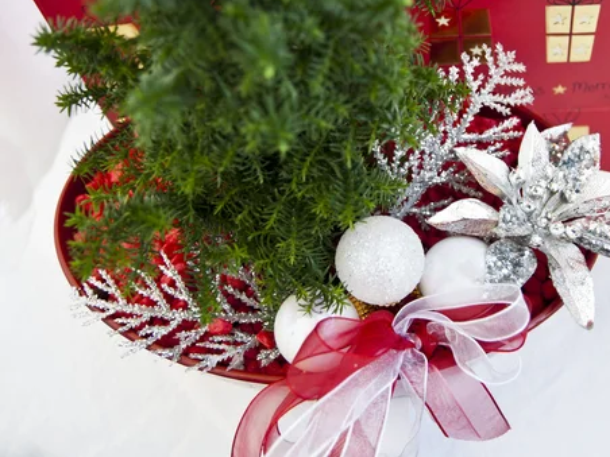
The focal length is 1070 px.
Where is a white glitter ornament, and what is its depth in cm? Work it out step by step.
Location: (379, 260)
Opposite edges: (336, 268), (424, 254)
Size in the image = √((424 − 336)² + (268 − 254)²) = 89 px
Real size ≈ 4.5 cm
Depth = focal length × real size ÷ size in the image = 1070 × 4.5 ÷ 89 = 54.1 cm
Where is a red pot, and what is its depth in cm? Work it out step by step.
Location: (62, 235)
Opposite edges: (58, 255), (560, 308)
Size in the image = √((560 − 58)² + (308 − 255)²) = 505 px
Real size ≈ 28.4 cm
Depth = focal length × real size ÷ size in the image = 1070 × 28.4 ÷ 505 = 60.2 cm
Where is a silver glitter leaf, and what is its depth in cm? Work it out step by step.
Location: (174, 318)
Opposite edges: (74, 294), (255, 334)
Size in the image = √((255 − 74)² + (334 − 294)²) = 185 px
Real size ≈ 10.0 cm
Depth = focal length × real size ÷ size in the image = 1070 × 10.0 ÷ 185 = 57.8 cm
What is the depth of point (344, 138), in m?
0.500
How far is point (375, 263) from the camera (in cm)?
53.2
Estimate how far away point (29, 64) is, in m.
0.813
